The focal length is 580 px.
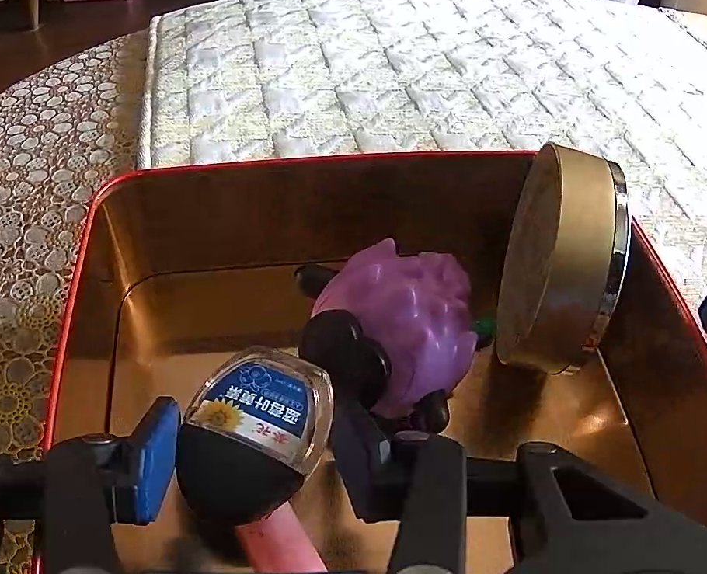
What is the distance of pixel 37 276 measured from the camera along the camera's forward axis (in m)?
0.233

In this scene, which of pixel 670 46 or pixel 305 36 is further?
pixel 670 46

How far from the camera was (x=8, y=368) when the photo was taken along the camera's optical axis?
200 millimetres

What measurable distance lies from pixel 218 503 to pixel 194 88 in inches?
10.00

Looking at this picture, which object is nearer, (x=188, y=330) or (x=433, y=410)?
(x=433, y=410)

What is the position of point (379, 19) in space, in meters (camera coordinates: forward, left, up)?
(0.388, -0.024, 0.191)

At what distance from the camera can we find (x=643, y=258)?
17.9 cm

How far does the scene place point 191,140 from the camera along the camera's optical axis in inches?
11.47

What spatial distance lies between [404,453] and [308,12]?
349mm

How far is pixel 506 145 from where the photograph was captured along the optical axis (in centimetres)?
31.3

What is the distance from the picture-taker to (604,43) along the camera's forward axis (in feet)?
1.391

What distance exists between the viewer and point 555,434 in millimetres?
198

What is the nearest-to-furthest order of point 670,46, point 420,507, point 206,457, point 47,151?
point 420,507 < point 206,457 < point 47,151 < point 670,46

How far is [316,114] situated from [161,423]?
0.233m

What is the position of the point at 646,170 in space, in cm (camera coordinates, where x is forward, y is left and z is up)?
(31.3, -17.8, 6.7)

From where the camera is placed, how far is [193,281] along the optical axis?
0.220 m

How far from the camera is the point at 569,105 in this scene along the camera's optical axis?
13.78 inches

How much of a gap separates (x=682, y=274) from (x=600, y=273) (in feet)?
0.476

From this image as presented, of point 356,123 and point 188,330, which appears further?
point 356,123

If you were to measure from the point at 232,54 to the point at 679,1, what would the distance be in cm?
183.6

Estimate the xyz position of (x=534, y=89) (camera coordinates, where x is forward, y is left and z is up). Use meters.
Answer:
(0.357, -0.123, 0.127)

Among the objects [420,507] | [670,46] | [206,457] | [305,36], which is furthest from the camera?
[670,46]

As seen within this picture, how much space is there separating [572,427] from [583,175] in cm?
9.2
